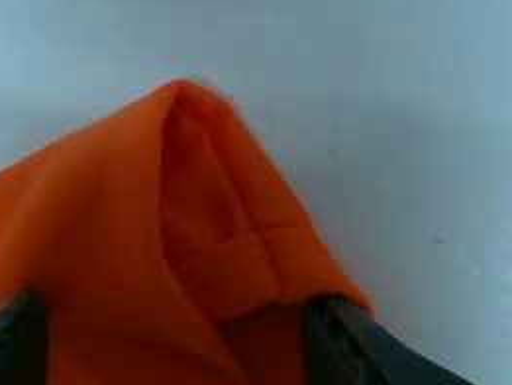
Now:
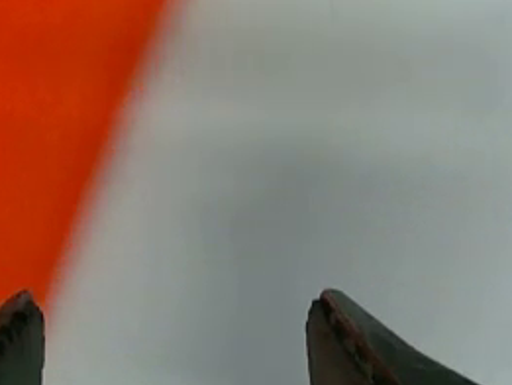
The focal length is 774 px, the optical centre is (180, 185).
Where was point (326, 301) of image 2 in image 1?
on the gripper
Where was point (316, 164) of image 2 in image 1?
out of view
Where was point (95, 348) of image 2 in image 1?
out of view
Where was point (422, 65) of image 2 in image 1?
out of view
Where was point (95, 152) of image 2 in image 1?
out of view
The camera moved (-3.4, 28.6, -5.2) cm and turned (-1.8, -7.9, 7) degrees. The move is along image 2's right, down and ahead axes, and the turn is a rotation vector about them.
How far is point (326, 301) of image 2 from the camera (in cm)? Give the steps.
Same point in image 1: it moves with the camera, so can't triangulate
Depth by eye ≈ 13.6 cm
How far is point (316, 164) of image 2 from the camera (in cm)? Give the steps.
Same point in image 1: out of view, so can't triangulate
Depth by eye ≈ 25.0 cm
